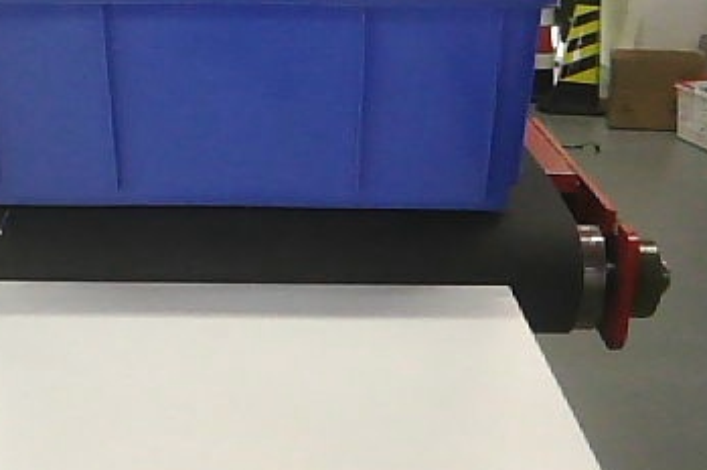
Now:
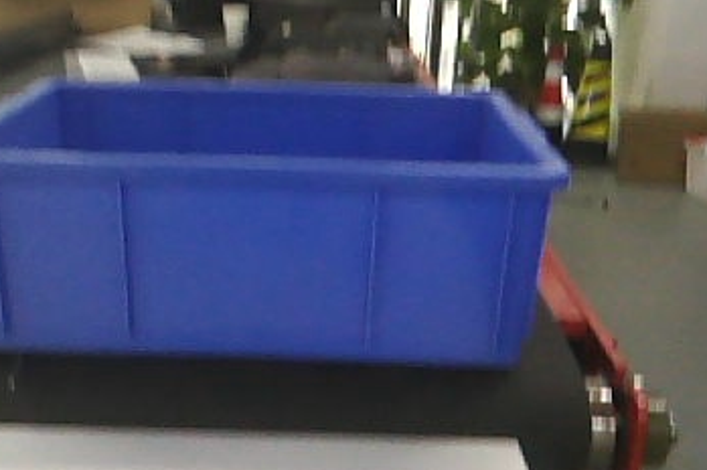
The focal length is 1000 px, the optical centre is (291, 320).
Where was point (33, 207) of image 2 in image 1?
[17, 47]
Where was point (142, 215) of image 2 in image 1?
[128, 54]
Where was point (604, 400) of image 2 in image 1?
[596, 240]
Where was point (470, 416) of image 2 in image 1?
[462, 257]
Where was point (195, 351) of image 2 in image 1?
[184, 200]
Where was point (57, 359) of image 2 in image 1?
[45, 210]
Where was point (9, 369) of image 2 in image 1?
out of view
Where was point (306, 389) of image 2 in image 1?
[297, 236]
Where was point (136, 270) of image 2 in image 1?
[123, 114]
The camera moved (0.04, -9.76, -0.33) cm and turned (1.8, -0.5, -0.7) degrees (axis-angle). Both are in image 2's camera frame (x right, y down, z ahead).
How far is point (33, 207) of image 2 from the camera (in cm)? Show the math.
Match in image 1: (17, 47)
Lens distortion: small
Corrected for the turn = (17, 47) rotated by (-1.8, 0.5, 0.7) degrees = (32, 78)
Shift in y = 78 - 207 = -129 px
Pixels from centre = 78 - 320 = -242 px
Depth = (focal length · move down - pixels from centre · move ahead) / shift = (1000 · (-9.76) - (-242) · (-0.33)) / (-129) = (-9760 - 79.86) / (-129) = -9839.86 / (-129) = 76.3 cm
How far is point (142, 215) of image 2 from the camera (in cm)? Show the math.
Match in image 1: (128, 54)
Lens distortion: small
Corrected for the turn = (128, 54) rotated by (-1.8, 0.5, 0.7) degrees = (141, 86)
Shift in y = 86 - 215 = -129 px
Pixels from centre = 86 - 320 = -234 px
Depth = (focal length · move down - pixels from centre · move ahead) / shift = (1000 · (-9.76) - (-234) · (-0.33)) / (-129) = (-9760 - 77.22) / (-129) = -9837.22 / (-129) = 76.3 cm
